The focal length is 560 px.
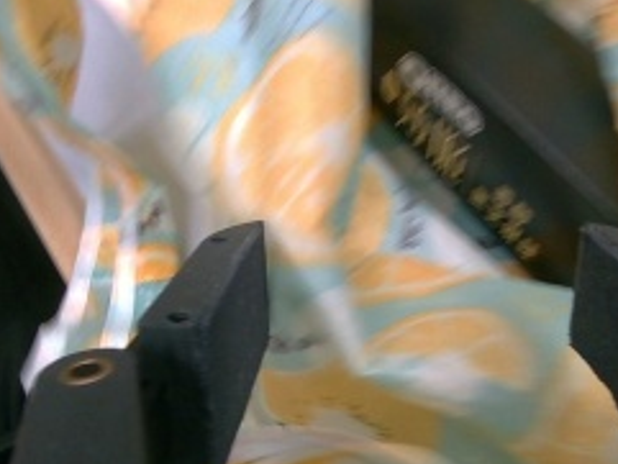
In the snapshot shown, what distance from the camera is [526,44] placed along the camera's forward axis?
0.589 feet

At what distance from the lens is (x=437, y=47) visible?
184 millimetres

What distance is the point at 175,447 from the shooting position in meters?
0.075

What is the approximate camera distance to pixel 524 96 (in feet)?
0.570

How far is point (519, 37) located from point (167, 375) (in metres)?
0.163

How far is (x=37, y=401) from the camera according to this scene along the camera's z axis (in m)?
0.065

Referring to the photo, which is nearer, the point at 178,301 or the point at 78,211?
the point at 178,301

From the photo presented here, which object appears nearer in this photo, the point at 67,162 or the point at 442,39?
the point at 442,39

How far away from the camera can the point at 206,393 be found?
73 mm

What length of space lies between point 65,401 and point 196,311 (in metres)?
0.018

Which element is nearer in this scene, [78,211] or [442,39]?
[442,39]

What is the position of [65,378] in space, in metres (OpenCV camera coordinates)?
(-0.028, 0.017, 0.069)

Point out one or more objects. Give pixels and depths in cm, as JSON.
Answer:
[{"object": "black box", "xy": [498, 98], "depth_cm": 17.5}]

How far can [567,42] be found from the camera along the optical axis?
17.8 centimetres

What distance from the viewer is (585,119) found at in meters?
0.169

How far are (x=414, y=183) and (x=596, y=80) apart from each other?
0.229 ft

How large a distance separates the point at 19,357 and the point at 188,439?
0.238 m

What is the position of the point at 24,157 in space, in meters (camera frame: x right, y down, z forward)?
(-0.113, -0.030, 0.237)
